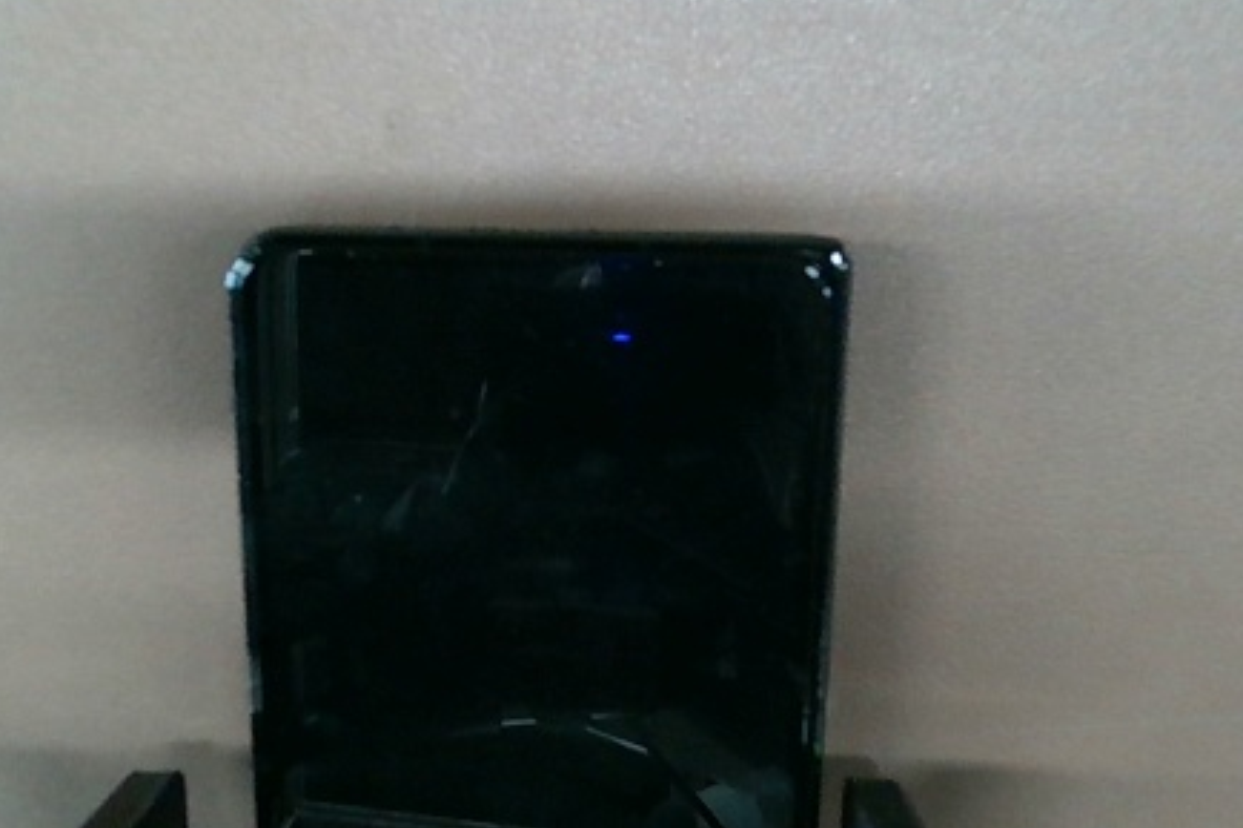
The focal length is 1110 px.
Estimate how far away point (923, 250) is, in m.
0.132
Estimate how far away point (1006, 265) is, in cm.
13.2
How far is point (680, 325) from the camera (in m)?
0.124
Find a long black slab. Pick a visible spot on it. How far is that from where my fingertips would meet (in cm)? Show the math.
Where the fingertips would meet: at (517, 802), depth ≈ 16.4 cm
Long black slab: at (545, 542), depth ≈ 13.0 cm
Ahead = object depth − fingertip depth = 13.0 − 16.4 = -3.4 cm
Right of the fingertips ≈ 0.5 cm
Down from the fingertips ≈ -4.4 cm
Straight-line distance = √(ahead² + right² + down²) = √((-3.4)² + 0.5² + (-4.4)²) = 5.6 cm
